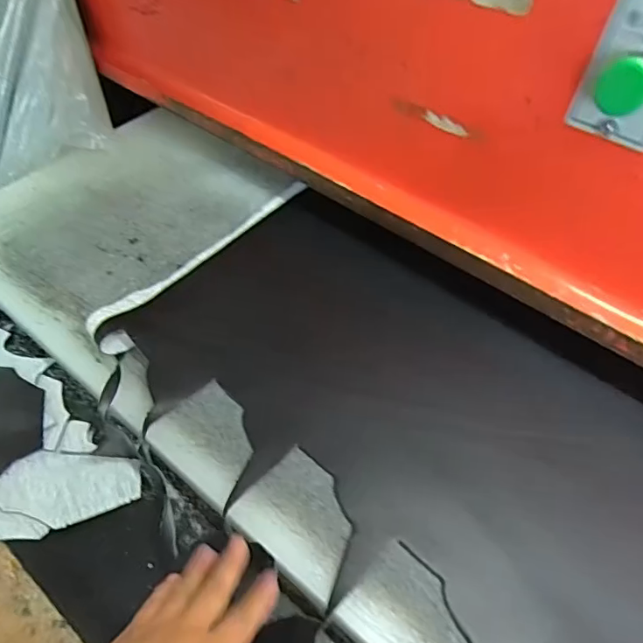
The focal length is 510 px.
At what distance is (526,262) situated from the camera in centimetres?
49.0

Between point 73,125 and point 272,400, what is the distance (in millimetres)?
433

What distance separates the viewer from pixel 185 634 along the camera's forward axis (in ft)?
0.995

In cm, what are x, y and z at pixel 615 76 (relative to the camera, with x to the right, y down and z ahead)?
(18.5, -15.1, 36.2)

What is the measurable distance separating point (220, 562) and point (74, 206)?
18.89 inches

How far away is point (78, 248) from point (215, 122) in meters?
0.224

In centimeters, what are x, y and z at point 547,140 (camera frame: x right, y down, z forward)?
(17.3, -13.6, 43.2)

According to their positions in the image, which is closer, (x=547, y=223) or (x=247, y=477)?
(x=247, y=477)

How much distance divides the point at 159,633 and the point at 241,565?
8.0 cm

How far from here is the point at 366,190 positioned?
22.06 inches

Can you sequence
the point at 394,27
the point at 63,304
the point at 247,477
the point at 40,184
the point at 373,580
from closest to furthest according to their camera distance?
1. the point at 373,580
2. the point at 247,477
3. the point at 394,27
4. the point at 63,304
5. the point at 40,184

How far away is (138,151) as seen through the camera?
68.6 centimetres

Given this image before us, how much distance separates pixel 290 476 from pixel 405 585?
12.5cm

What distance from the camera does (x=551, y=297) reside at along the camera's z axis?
1.574 ft

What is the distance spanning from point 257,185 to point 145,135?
0.179m

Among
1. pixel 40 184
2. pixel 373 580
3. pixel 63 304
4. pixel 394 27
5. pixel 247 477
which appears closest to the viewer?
pixel 373 580

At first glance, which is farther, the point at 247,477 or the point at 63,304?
the point at 63,304

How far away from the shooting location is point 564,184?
0.441 m

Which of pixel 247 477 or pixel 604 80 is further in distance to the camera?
pixel 247 477

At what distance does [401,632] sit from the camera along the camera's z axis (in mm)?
345

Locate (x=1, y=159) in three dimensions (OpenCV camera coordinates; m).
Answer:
(-0.440, -0.215, 0.708)

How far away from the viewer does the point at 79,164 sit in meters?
0.675

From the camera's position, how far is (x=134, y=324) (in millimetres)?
495
